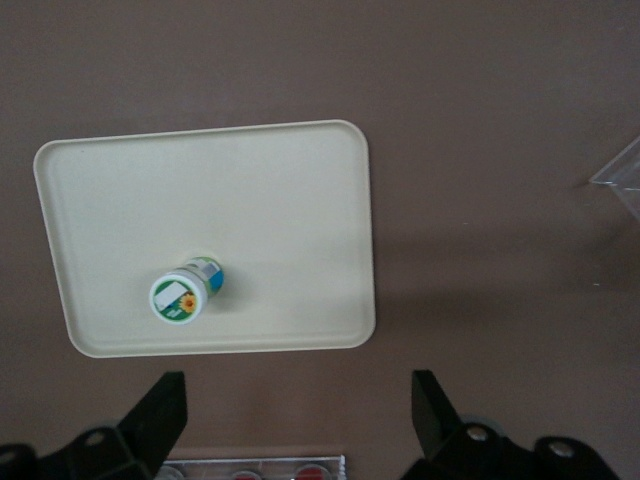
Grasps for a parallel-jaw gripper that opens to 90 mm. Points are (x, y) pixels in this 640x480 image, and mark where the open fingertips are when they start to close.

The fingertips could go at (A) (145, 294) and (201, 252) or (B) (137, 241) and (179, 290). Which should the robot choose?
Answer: A

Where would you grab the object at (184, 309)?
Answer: [[162, 264], [210, 316]]

